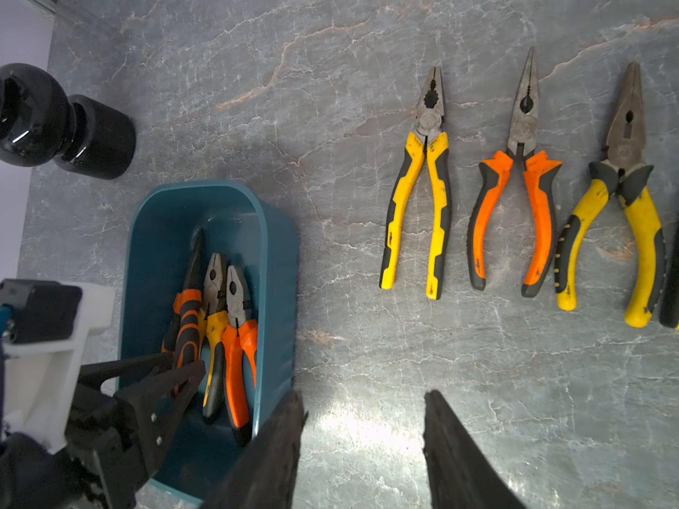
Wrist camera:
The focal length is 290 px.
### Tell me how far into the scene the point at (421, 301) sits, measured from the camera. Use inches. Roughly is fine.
Around 9 inches

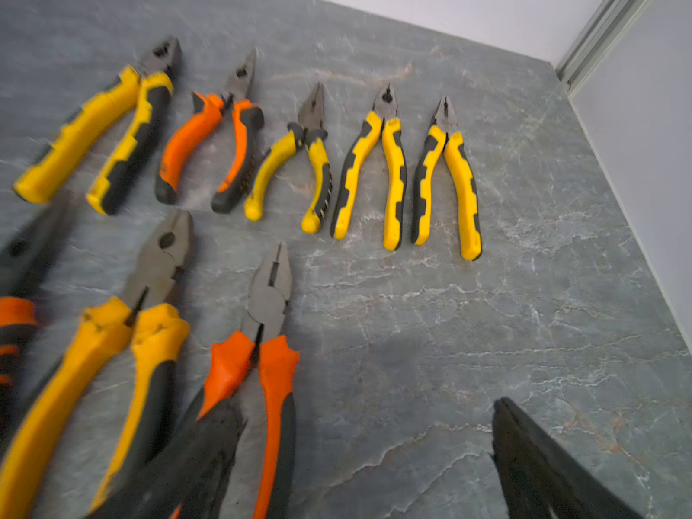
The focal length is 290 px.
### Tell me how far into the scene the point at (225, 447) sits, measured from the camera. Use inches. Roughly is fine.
Around 4 inches

